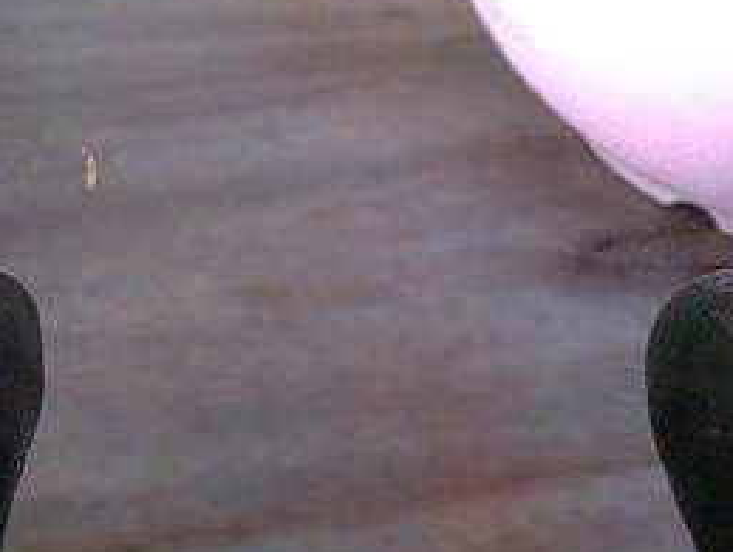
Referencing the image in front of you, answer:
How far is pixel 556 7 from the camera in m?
0.149

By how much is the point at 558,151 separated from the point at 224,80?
0.057 m

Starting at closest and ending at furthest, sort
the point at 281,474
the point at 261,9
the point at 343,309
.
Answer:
the point at 281,474, the point at 343,309, the point at 261,9

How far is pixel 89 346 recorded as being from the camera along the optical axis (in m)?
0.140

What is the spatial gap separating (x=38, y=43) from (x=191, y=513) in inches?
4.09

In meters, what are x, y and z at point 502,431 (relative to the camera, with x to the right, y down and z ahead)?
(0.016, 0.019, 0.141)

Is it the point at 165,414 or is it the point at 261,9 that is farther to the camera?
the point at 261,9

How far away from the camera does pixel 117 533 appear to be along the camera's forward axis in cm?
11.9

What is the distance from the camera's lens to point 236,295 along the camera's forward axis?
0.498ft

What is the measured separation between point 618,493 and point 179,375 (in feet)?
0.175

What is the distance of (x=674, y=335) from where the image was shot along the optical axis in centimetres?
10.2

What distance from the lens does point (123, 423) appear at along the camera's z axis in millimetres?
131

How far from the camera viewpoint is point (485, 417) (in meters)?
0.142

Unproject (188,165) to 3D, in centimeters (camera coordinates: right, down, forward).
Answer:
(-2.7, -1.7, 17.4)

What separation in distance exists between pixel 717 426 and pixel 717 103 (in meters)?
0.064

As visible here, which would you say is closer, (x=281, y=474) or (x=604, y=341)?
(x=281, y=474)

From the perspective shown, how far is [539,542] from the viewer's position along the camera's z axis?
0.129 metres

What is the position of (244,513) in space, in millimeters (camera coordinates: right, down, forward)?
(-13, 26, 125)

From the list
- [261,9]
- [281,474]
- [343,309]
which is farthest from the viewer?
[261,9]

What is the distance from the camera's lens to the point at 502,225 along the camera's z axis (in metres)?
0.174

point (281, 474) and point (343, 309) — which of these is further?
point (343, 309)

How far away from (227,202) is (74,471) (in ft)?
0.180
